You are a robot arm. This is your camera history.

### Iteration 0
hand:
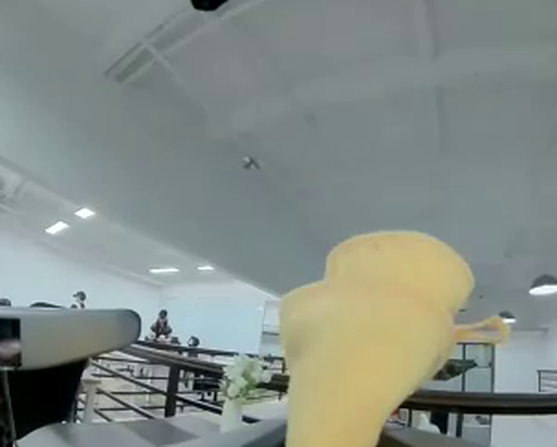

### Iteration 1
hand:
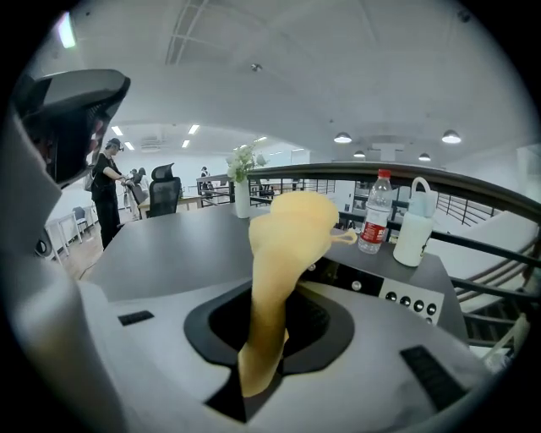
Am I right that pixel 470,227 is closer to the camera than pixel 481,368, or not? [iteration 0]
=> Yes.

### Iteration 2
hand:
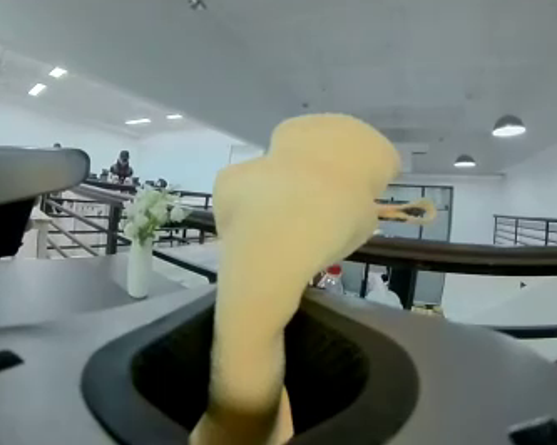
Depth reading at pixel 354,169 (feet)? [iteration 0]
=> 11.7
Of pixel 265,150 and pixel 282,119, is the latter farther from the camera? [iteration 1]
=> No.
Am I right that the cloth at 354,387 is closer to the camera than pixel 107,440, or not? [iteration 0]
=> Yes.
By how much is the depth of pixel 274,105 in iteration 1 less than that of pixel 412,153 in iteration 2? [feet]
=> 8.5
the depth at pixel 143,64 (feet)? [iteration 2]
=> 8.2
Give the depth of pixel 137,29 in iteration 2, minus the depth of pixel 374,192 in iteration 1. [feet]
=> 6.2
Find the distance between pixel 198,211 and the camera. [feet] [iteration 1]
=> 2.4
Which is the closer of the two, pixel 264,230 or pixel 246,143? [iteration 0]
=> pixel 246,143
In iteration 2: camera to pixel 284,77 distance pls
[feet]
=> 13.4
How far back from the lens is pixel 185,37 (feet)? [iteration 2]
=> 8.7
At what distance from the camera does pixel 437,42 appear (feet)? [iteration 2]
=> 8.5
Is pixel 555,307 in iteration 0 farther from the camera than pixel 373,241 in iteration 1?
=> Yes.
